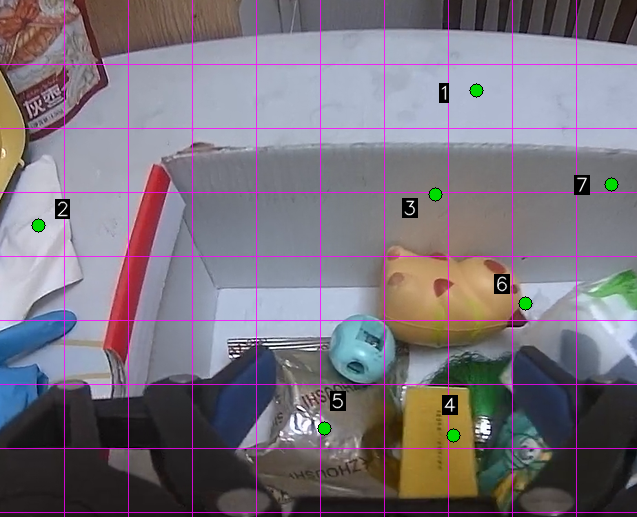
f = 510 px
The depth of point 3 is 22.5 cm.
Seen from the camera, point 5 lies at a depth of 20.3 cm.
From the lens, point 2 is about 33.2 cm away.
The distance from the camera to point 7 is 20.7 cm.
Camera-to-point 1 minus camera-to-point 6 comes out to 10.3 cm.
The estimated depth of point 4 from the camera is 19.7 cm.
